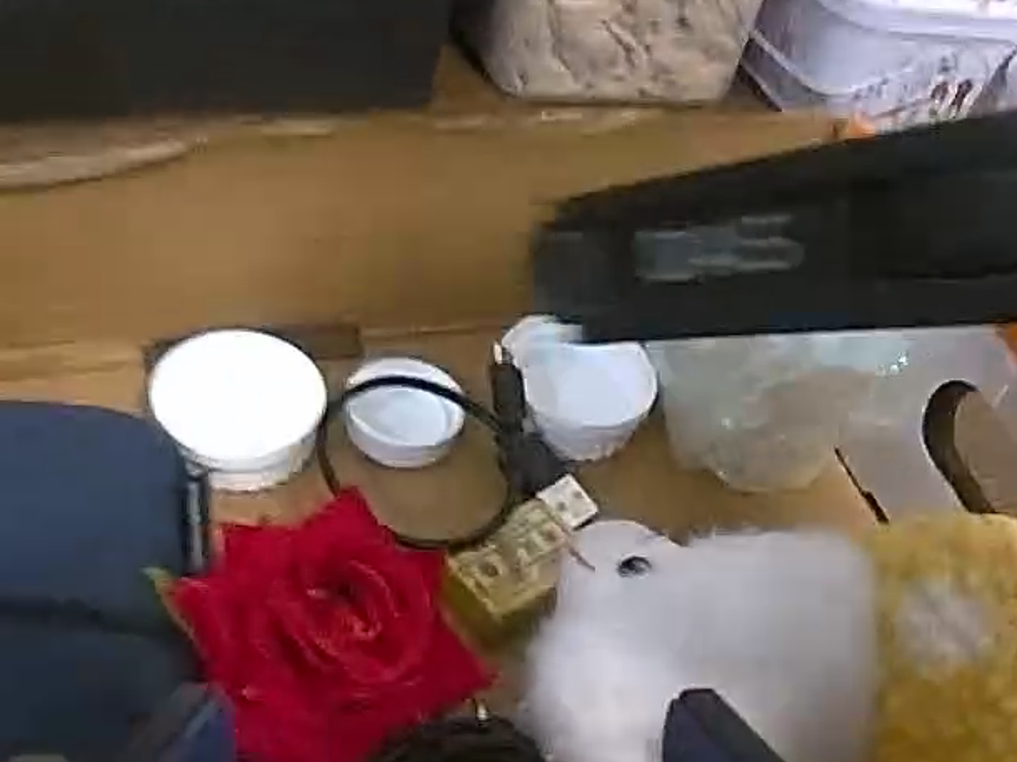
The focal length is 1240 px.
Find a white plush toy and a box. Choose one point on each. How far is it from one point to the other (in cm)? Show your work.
White plush toy: at (767, 621), depth ≈ 22.4 cm
Box: at (9, 260), depth ≈ 27.5 cm
Offset across the image ≈ 17.9 cm
Depth offset = 27.5 − 22.4 = 5.1 cm
Distance = √(offset across the image² + depth offset²) = √(17.9² + 5.1²) = 18.6 cm
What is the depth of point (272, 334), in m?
0.311
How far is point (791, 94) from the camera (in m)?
0.453
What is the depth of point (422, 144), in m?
0.292
